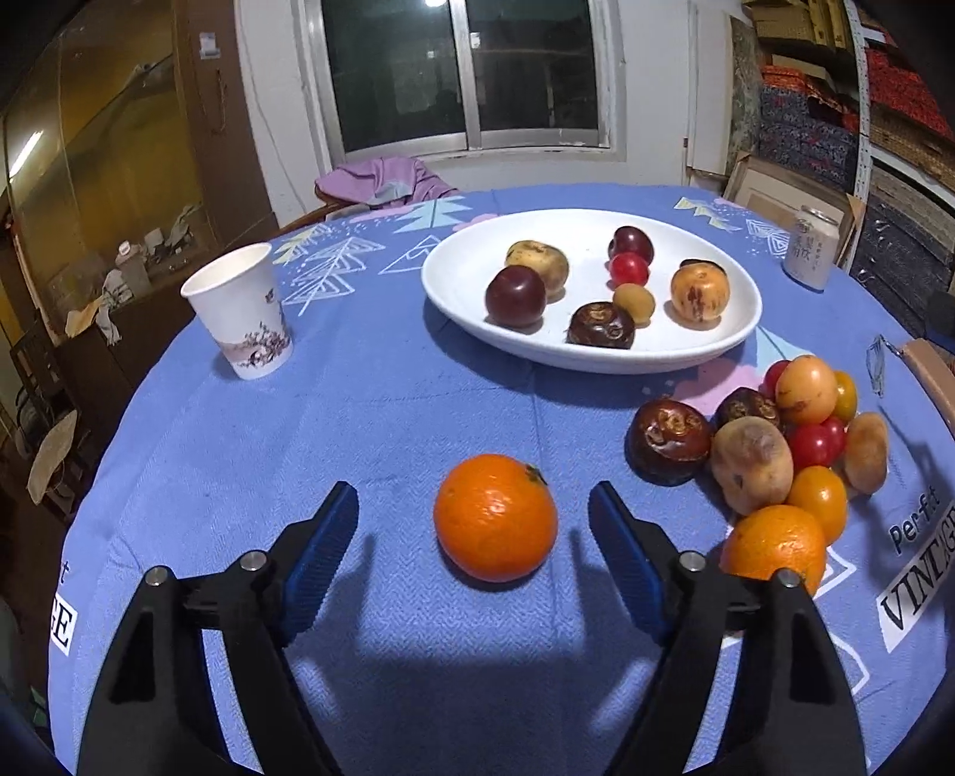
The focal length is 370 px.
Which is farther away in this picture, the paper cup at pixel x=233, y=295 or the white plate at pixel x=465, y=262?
the white plate
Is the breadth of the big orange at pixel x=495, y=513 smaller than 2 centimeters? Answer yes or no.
no
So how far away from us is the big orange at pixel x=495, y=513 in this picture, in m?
~0.108 meters
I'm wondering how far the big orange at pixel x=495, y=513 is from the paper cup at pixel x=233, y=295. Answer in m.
~0.204 meters
